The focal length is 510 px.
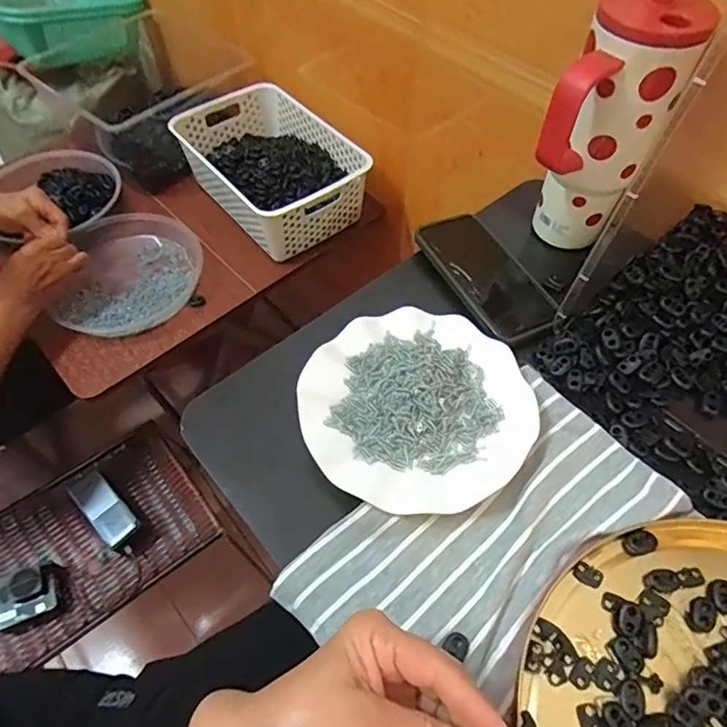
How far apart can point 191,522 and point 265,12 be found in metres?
0.851

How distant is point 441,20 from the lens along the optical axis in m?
0.605

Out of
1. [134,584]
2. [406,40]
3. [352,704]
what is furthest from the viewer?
[134,584]

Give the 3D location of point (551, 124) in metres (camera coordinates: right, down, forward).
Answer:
(0.151, -0.192, 0.414)

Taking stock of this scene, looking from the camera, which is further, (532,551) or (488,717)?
(532,551)

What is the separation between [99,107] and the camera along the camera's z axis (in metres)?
1.185

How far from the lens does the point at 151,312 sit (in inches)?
30.14

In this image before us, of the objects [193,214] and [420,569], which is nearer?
[420,569]

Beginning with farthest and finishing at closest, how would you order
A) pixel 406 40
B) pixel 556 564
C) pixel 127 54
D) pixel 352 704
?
pixel 127 54 → pixel 406 40 → pixel 556 564 → pixel 352 704

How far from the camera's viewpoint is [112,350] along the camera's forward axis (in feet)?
2.417

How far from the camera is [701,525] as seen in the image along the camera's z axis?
37.4 cm

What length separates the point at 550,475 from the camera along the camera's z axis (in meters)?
0.399

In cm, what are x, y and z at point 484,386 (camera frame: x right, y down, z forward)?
(10.3, 2.0, 43.8)

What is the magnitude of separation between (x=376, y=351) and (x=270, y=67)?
74.4 centimetres

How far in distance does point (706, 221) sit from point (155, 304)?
2.291 ft

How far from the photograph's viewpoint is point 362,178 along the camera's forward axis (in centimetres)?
79.2

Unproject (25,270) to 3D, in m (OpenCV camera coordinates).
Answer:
(-0.443, -0.123, 0.675)

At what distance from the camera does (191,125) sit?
2.848 feet

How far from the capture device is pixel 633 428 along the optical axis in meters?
0.418

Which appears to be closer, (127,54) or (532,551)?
(532,551)

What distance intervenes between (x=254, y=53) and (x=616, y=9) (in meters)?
0.711

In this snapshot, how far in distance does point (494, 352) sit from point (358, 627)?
0.259 meters

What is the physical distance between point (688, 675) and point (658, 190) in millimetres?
409
